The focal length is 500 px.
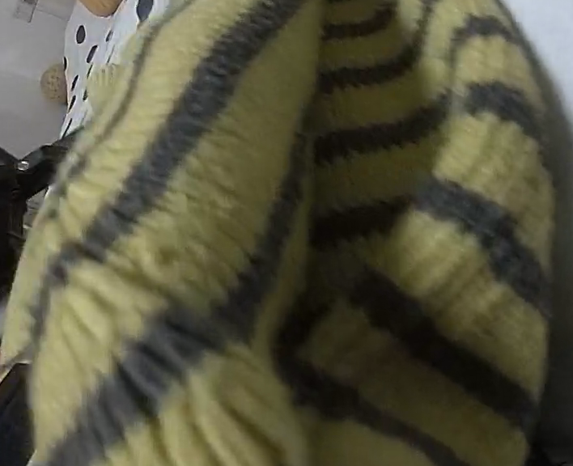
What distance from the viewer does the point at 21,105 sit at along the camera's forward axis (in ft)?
6.603

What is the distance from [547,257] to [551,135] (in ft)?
0.069

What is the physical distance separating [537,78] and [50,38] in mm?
2273

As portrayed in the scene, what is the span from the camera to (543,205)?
2.72 inches

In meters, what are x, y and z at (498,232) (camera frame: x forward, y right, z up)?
(0.067, 0.030, 0.000)

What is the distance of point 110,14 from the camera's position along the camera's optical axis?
1166 millimetres

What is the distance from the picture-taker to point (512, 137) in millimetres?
70

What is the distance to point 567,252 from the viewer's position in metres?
0.070

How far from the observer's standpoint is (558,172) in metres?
0.072

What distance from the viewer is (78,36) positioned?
4.515ft

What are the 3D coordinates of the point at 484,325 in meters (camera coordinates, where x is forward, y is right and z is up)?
(0.066, 0.028, -0.013)

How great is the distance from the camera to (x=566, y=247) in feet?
0.230

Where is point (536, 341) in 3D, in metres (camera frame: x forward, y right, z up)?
(0.065, 0.037, -0.016)

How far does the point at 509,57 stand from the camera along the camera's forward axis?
7.6cm

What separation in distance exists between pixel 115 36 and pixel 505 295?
0.987 metres
